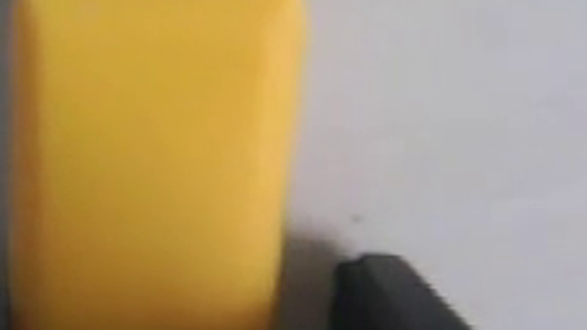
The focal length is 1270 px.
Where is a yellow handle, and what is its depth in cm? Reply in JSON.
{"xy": [153, 50], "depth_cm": 9.7}
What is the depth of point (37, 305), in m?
0.102
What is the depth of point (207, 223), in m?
0.099
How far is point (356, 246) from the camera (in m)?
0.125
